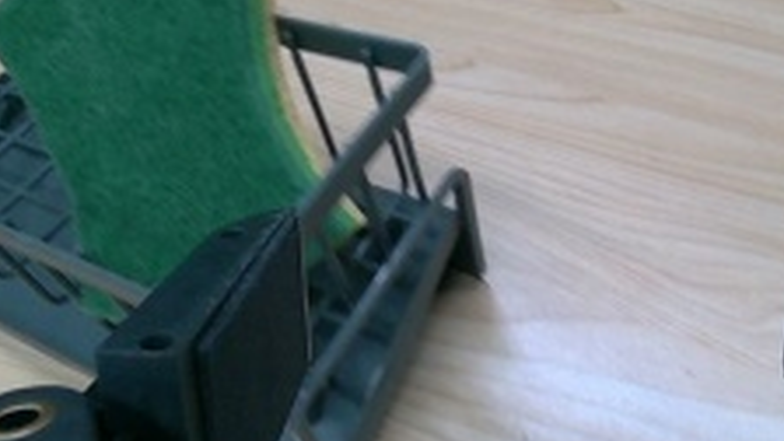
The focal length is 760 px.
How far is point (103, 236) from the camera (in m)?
0.200
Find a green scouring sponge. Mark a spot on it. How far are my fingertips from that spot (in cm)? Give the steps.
Where the fingertips would meet: at (545, 278), depth ≈ 11.2 cm
Green scouring sponge: at (127, 33), depth ≈ 19.4 cm
Forward = object depth - fingertip depth = 19.4 - 11.2 = 8.2 cm
Right of the fingertips ≈ -10.0 cm
Down from the fingertips ≈ -5.8 cm
Distance = √(forward² + right² + down²) = √(8.2² + (-10.0)² + (-5.8)²) = 14.2 cm
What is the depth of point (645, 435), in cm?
23.2
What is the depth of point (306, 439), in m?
0.199
